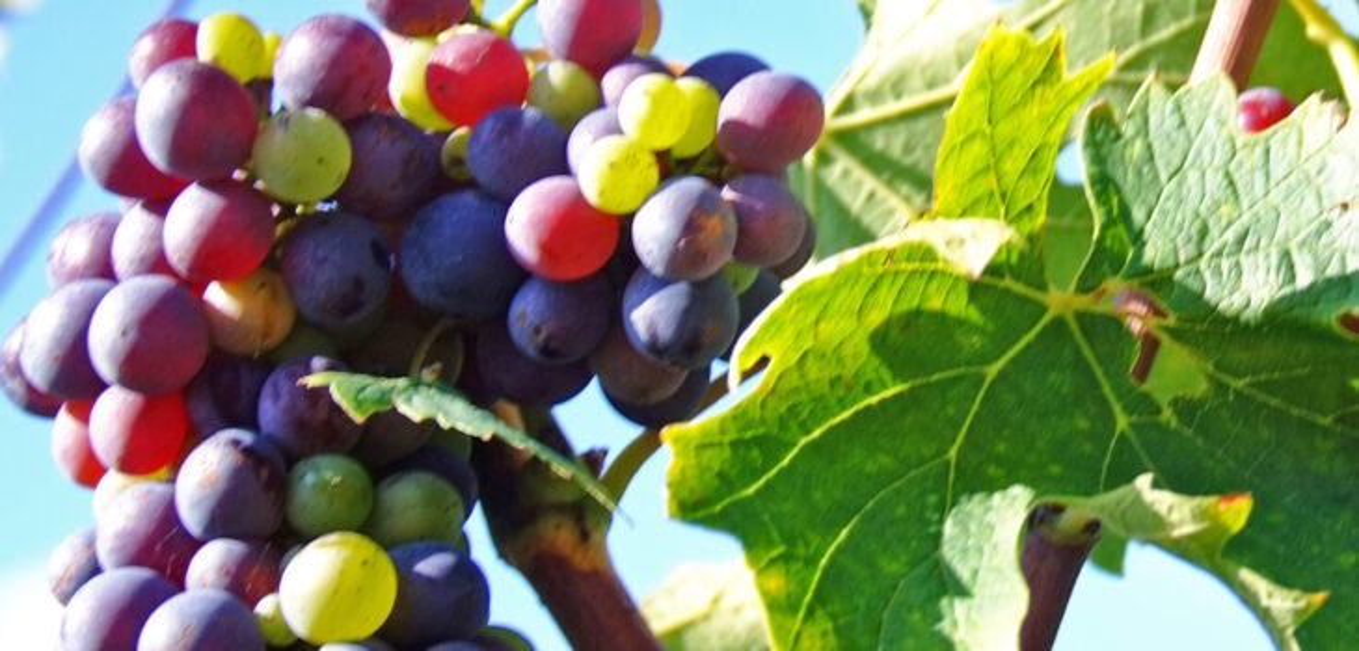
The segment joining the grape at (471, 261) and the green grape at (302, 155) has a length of 2.6 cm.
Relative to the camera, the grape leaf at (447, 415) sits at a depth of 35.0 cm.
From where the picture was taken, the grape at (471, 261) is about 37.0 cm away.
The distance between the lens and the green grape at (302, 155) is 37.0 cm.
